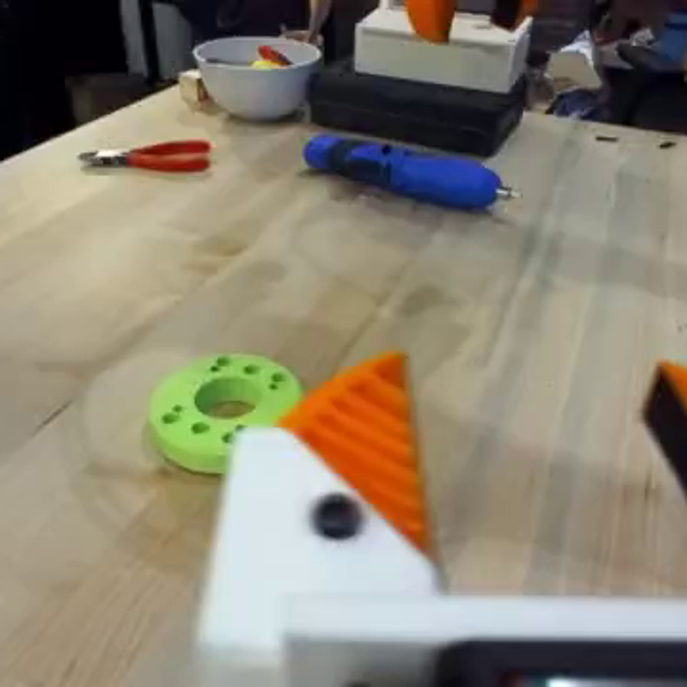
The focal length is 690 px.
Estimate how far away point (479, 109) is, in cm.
75.3
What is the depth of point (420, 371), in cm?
46.3
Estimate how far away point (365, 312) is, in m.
0.519
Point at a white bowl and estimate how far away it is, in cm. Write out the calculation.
Position in the image: (258, 94)
Opposite edges: (203, 78), (310, 78)
Apparent size = 310 - 203 = 107 px
Actual size ≈ 12.4 cm
Distance = focal length · actual size / apparent size = 690 · 12.4 / 107 = 80.0 cm
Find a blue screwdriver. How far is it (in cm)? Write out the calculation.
Position in the image: (453, 182)
Opposite edges: (303, 152), (513, 194)
Apparent size = √((513 - 303)² + (194 - 152)²) = 214 px
Actual size ≈ 21.6 cm
Distance = focal length · actual size / apparent size = 690 · 21.6 / 214 = 69.6 cm
